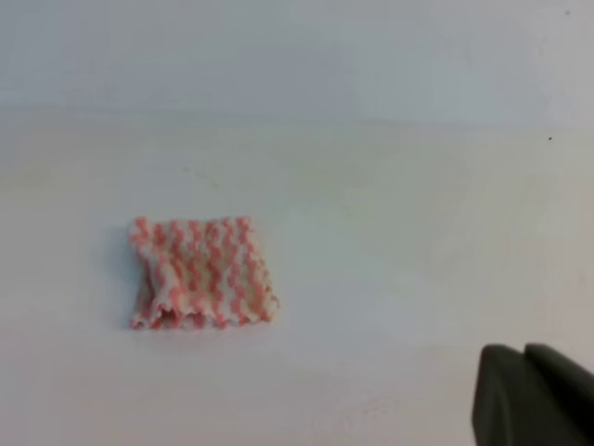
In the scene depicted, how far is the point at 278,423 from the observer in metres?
0.318

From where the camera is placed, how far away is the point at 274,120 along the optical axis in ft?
1.970

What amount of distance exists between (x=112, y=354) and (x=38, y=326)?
0.053 metres

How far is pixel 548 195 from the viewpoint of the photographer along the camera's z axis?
0.520m

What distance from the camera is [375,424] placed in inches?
12.68

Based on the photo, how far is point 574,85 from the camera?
58.1cm

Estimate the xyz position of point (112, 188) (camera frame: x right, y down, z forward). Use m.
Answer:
(-0.148, -0.044, 0.481)

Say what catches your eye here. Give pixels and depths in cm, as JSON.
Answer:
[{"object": "rag", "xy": [201, 273], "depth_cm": 40.2}]

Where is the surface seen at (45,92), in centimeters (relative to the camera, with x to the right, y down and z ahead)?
(-25.0, -15.2, 59.0)

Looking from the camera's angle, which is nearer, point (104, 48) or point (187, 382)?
point (187, 382)

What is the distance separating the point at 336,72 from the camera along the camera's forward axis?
580mm

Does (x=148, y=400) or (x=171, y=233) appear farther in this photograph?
(x=171, y=233)

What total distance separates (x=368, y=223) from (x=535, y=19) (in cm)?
26.9

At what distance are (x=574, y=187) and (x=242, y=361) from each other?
0.370 m

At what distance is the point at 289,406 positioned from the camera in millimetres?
326

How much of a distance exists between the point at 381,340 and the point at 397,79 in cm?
31.8

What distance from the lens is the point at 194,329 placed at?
0.365 m

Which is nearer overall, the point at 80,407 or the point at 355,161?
the point at 80,407
